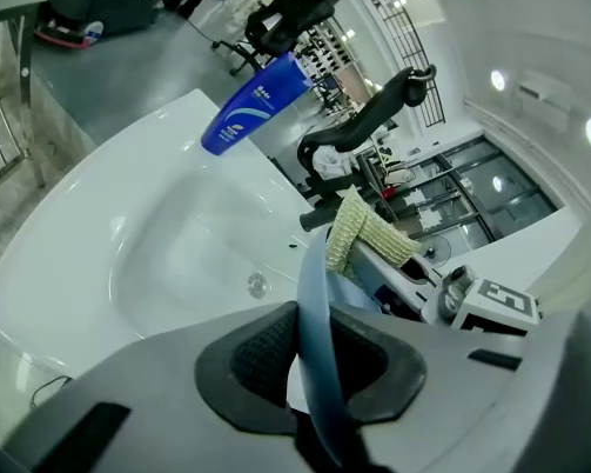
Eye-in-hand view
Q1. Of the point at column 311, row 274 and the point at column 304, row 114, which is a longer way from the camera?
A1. The point at column 304, row 114.

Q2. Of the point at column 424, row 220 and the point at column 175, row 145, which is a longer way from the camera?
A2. The point at column 424, row 220.

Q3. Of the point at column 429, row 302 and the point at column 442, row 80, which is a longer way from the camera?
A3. The point at column 442, row 80.

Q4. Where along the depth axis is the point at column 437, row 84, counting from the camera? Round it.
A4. Around 10 feet.

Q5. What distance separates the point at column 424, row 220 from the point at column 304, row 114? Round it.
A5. Around 12 feet.

